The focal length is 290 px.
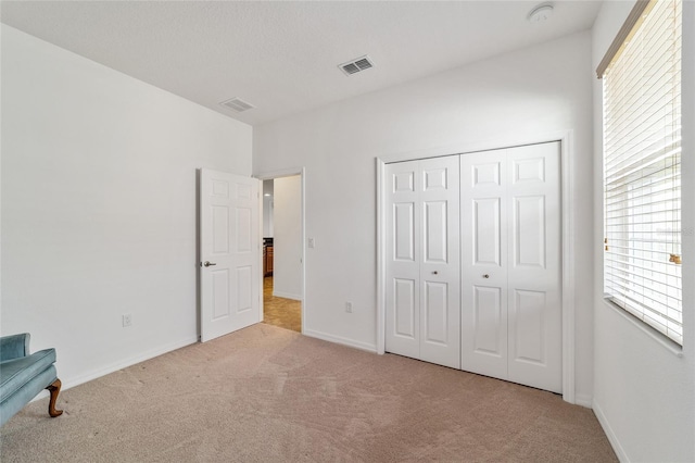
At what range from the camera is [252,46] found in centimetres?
233

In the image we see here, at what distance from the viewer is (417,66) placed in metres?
2.63

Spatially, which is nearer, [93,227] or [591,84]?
[591,84]

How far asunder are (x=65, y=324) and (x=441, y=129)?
362 cm

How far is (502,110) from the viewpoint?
2439 mm

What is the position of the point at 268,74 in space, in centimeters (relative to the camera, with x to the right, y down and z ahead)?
(-74, -148, 276)

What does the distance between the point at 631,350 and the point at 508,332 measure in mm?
950

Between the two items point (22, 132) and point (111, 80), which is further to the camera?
point (111, 80)

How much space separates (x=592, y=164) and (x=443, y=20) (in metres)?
1.48

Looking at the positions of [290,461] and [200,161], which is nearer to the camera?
[290,461]

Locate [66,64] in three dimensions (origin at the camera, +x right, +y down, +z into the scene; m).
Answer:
(-2.31, -1.37, 2.41)

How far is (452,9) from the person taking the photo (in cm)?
195

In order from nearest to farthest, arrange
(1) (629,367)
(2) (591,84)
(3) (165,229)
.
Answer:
(1) (629,367), (2) (591,84), (3) (165,229)

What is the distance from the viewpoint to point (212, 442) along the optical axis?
1.77 metres

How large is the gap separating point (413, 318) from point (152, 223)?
110 inches

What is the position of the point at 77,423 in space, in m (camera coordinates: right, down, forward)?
(-1.79, 1.27, 1.94)

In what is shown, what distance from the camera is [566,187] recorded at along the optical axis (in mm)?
2166

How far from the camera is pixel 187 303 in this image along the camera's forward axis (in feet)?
10.9

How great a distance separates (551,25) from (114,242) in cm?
399

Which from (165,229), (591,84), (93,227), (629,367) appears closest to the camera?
(629,367)

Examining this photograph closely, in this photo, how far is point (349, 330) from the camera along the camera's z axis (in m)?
3.26

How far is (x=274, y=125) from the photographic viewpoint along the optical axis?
3.86 metres

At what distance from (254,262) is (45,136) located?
2.33 m
